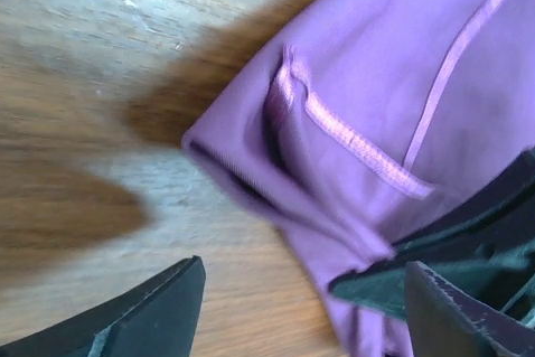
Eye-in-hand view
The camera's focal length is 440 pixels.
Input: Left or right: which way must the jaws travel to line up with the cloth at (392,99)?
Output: right
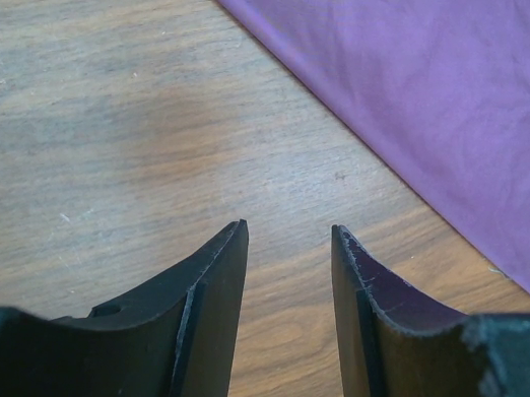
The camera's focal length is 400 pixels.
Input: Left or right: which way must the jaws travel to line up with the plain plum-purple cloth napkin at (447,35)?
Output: right
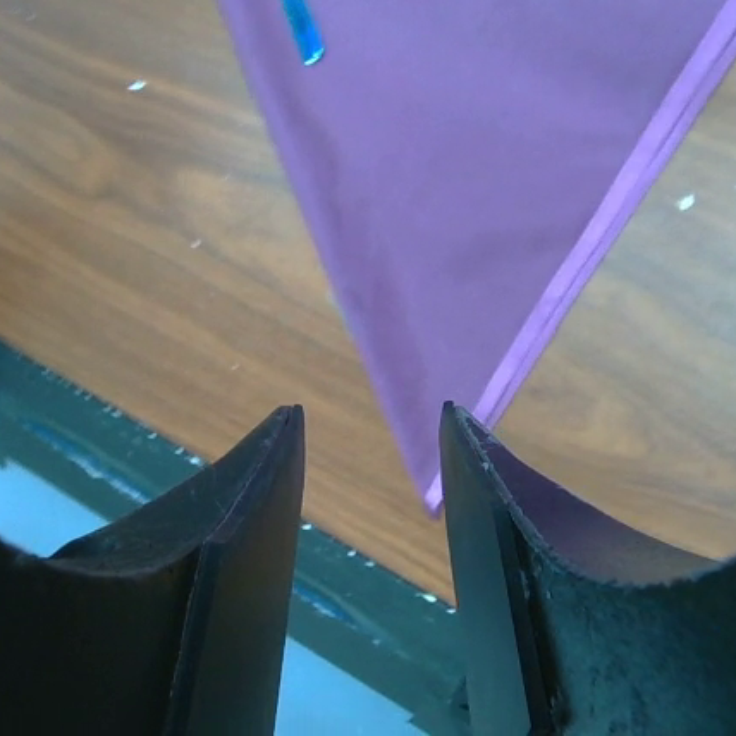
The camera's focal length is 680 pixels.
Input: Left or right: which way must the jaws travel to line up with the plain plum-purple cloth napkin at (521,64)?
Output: right
